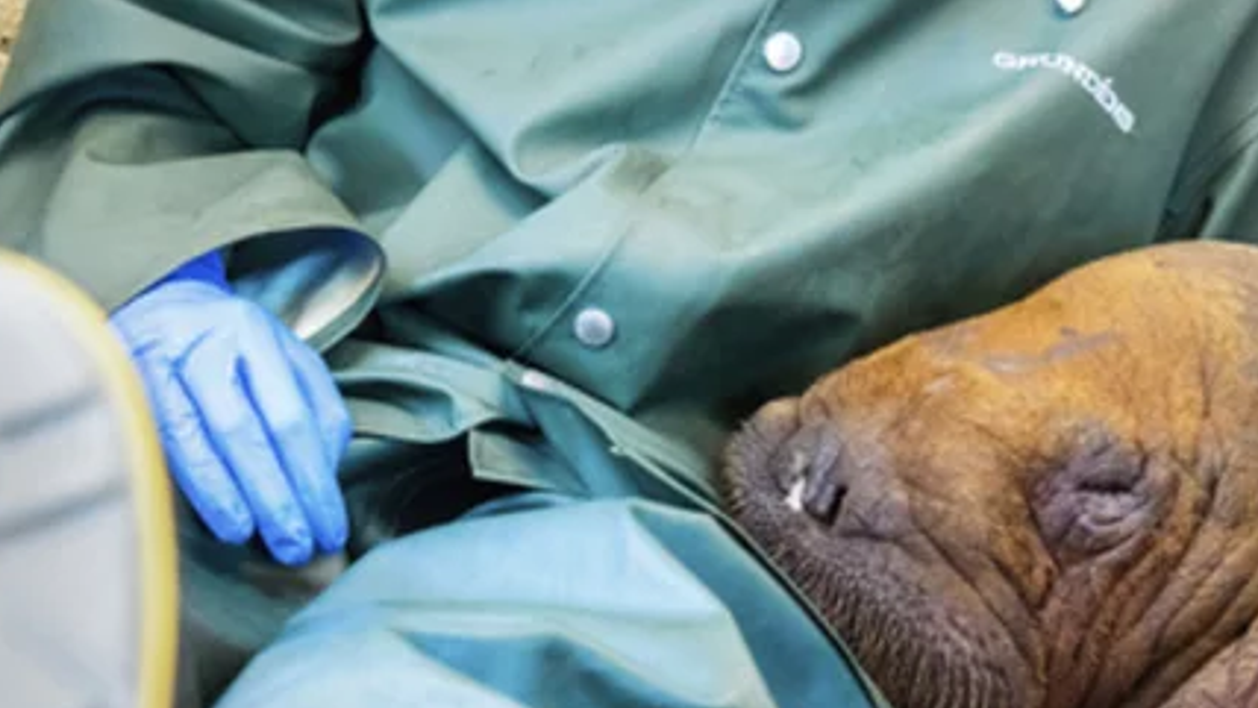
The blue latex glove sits 1.3 metres from the camera.
